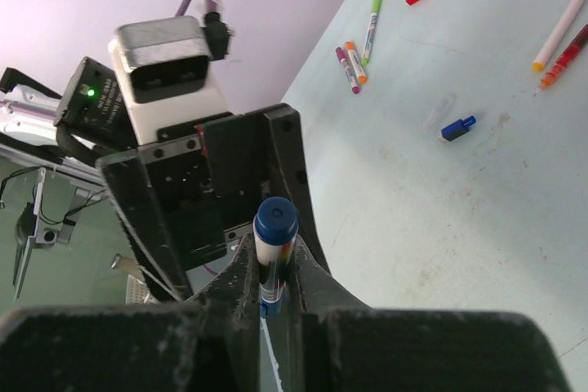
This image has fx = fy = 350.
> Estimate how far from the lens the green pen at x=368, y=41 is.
57.4 cm
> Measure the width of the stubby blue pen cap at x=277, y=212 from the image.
1.2 cm
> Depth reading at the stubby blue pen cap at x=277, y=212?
9.8 cm
